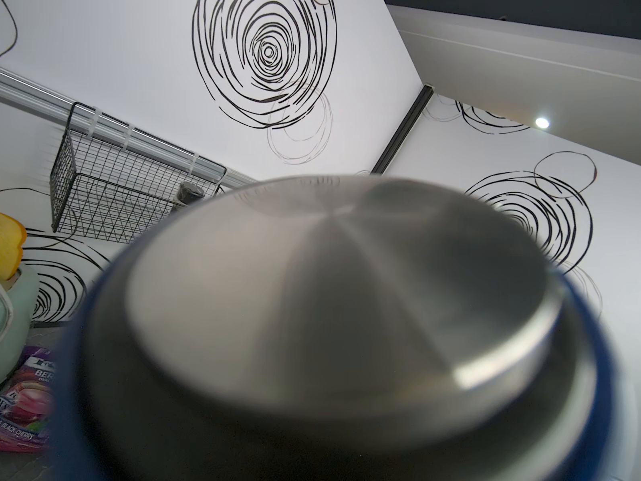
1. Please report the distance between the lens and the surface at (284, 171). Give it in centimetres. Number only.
75.7
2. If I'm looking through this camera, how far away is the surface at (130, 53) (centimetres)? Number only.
44.5
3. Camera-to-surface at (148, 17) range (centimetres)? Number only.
43.6
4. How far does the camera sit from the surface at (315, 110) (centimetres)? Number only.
71.3
